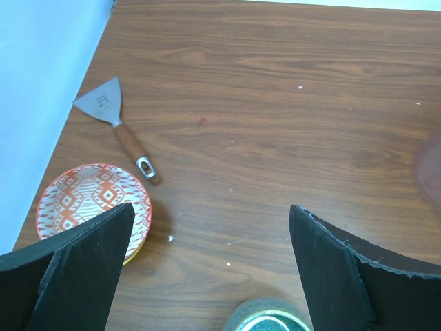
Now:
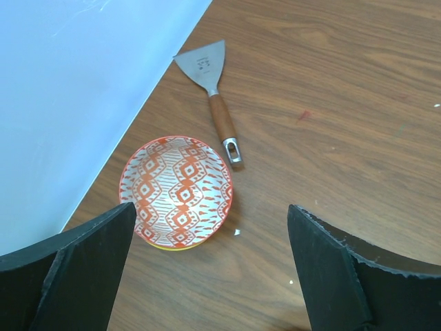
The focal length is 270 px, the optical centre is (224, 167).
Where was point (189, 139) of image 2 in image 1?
[96, 165]
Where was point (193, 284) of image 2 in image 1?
[143, 300]
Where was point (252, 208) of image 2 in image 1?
[178, 213]
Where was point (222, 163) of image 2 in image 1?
[134, 178]
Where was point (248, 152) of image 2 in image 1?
[162, 165]
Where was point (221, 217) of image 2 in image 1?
[146, 226]
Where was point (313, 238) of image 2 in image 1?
on the gripper
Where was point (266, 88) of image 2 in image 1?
[164, 108]
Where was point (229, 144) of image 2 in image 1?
[142, 163]
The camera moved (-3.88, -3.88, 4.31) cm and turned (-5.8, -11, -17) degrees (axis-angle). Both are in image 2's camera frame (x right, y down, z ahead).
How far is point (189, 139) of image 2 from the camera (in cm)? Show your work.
Same point in image 1: (96, 165)
Lens distortion: small
Without the rotation = (96, 165) rotated by (5.8, 11, 17) degrees = (163, 111)
Parallax in y = 111 - 139 = -28 px
Pixels from centre = 111 - 167 = -56 px
Depth = (focal length × move down - pixels from centre × move ahead) / parallax = (270 × (-3.88) - (-56) × 4.31) / (-28) = (-1047.6 - (-241.36)) / (-28) = -806.24 / (-28) = 28.8 cm
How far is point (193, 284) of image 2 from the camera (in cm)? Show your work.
Same point in image 1: (143, 300)
Lens distortion: small
Without the rotation = (143, 300) rotated by (5.8, 11, 17) degrees = (170, 243)
Parallax in y = 243 - 284 = -41 px
Pixels from centre = 243 - 167 = 76 px
Depth = (focal length × move down - pixels from centre × move ahead) / parallax = (270 × (-3.88) - 76 × 4.31) / (-41) = (-1047.6 - 327.56) / (-41) = -1375.16 / (-41) = 33.5 cm
